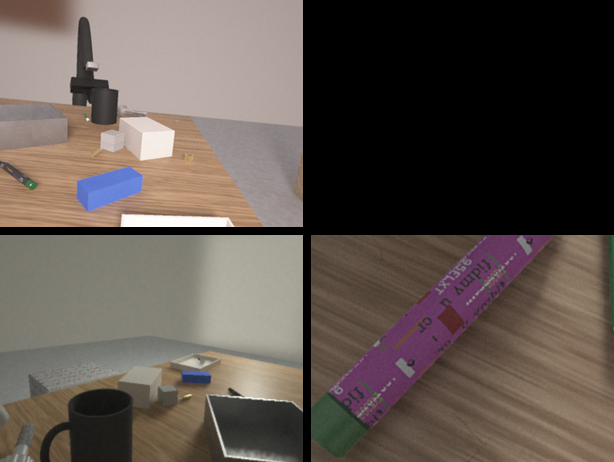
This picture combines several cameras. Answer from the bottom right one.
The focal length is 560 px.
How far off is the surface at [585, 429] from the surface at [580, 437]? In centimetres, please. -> 0.3
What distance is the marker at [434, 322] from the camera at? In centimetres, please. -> 16.1
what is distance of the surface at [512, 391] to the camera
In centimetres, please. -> 16.8
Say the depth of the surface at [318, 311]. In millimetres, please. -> 183
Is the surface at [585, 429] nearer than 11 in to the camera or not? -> yes
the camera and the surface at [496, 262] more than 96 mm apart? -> yes
